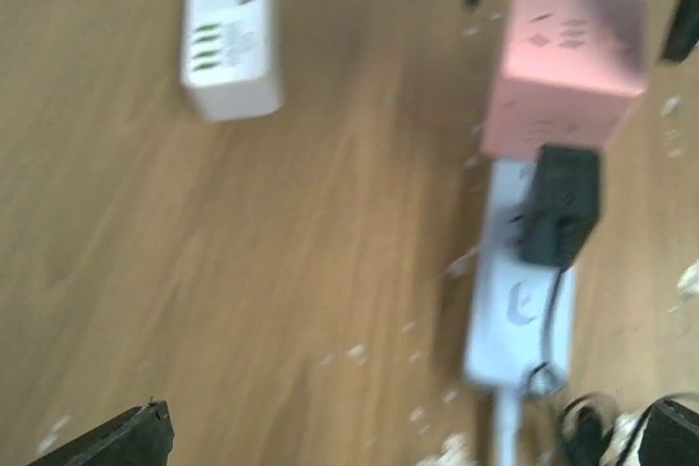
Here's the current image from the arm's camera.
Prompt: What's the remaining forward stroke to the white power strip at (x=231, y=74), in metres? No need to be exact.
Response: 0.23 metres

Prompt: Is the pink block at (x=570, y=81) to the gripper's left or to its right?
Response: Right

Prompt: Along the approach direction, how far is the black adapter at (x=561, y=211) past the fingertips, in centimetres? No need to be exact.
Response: 11 centimetres

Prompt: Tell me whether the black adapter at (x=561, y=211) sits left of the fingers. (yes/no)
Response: No

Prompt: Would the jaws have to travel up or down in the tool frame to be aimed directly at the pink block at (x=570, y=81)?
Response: Up

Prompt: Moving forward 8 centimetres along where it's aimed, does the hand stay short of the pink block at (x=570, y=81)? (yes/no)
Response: Yes

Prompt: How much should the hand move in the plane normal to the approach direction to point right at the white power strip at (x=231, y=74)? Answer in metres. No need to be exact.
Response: Left by 0.10 metres, then up by 0.04 metres

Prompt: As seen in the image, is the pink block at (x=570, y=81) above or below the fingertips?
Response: Above

